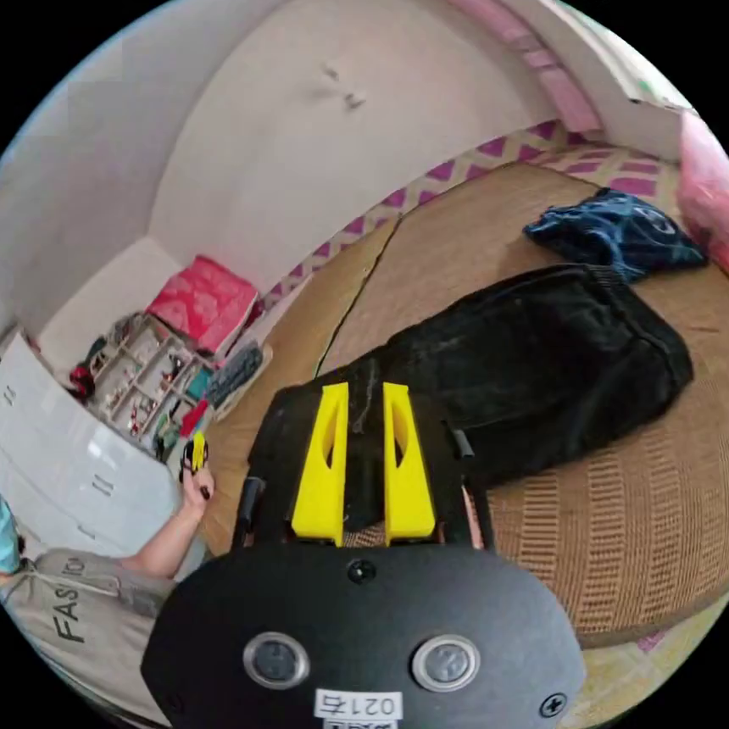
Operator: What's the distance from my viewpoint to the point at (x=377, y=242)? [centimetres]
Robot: 126.5 centimetres.
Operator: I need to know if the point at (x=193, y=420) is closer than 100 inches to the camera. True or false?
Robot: True
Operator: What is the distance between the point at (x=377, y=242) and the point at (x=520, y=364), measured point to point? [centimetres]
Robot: It's about 123.8 centimetres.
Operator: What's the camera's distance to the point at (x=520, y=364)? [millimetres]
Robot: Somewhere near 240 millimetres.
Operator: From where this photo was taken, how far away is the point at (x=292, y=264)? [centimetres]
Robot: The camera is 214.1 centimetres from the point at (x=292, y=264).
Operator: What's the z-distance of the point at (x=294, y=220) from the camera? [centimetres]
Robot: It's about 179.2 centimetres away.
